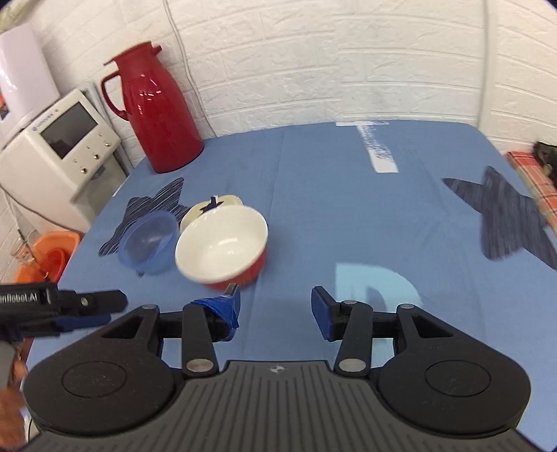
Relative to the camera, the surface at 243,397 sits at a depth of 4.4cm.
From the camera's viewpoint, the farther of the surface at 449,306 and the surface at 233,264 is the surface at 233,264.
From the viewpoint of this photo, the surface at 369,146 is 45.5cm away.
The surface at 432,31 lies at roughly 34.5cm from the camera.
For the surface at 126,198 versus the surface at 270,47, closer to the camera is the surface at 270,47.
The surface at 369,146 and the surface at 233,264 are 33.3cm apart.
